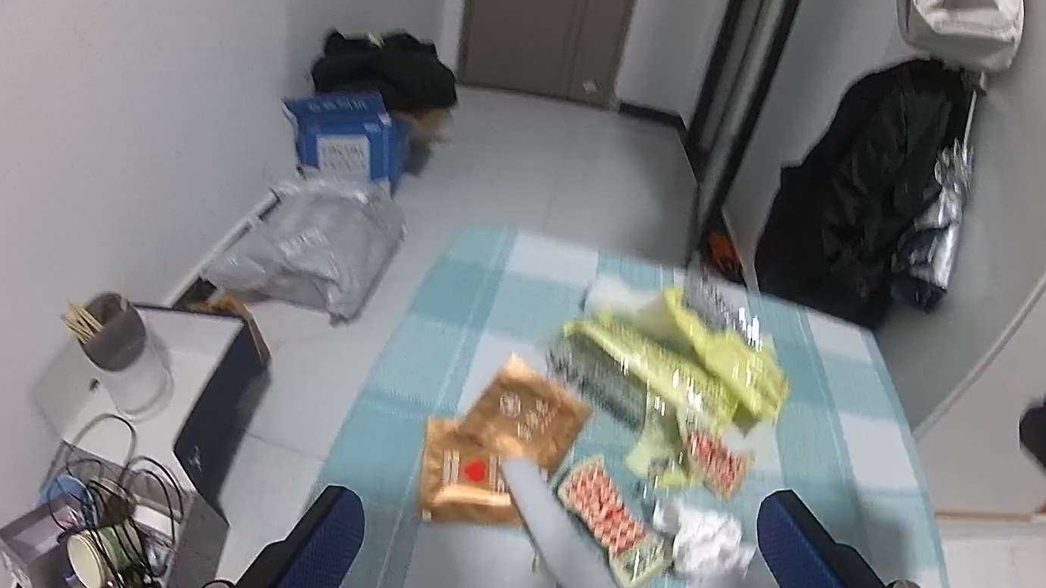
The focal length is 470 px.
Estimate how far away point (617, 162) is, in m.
1.686
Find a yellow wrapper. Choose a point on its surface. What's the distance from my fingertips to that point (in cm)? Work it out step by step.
Where the fingertips would meet: pixel (555, 485), depth ≈ 13.1 cm
Yellow wrapper: pixel (526, 413), depth ≈ 28.2 cm
Forward = object depth − fingertip depth = 28.2 − 13.1 = 15.1 cm
Right of the fingertips ≈ -1.8 cm
Down from the fingertips ≈ -0.5 cm
Distance = √(forward² + right² + down²) = √(15.1² + (-1.8)² + (-0.5)²) = 15.2 cm
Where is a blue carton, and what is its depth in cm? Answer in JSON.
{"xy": [349, 135], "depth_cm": 105.4}
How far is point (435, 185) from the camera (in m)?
1.322
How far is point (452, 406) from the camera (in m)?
0.280
